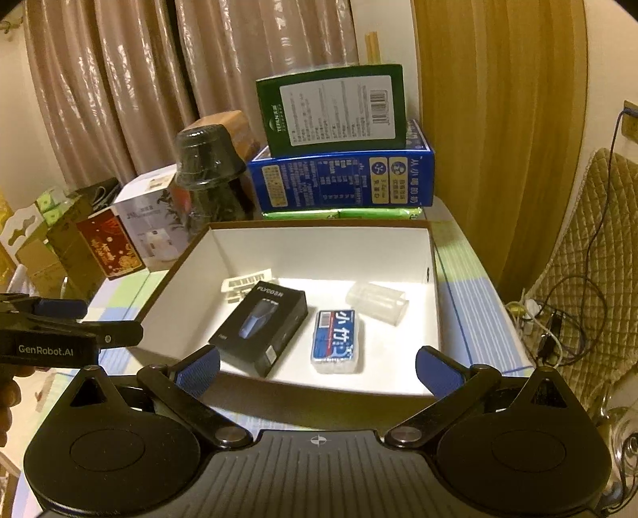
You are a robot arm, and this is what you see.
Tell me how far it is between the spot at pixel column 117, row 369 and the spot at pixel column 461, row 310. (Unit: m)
0.546 metres.
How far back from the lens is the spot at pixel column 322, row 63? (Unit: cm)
113.8 centimetres.
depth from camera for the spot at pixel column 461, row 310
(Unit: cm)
39.3 centimetres.
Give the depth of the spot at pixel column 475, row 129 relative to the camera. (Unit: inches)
21.6 inches.
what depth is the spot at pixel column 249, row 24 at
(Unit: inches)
39.7 inches.
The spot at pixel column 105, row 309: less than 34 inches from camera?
Yes.
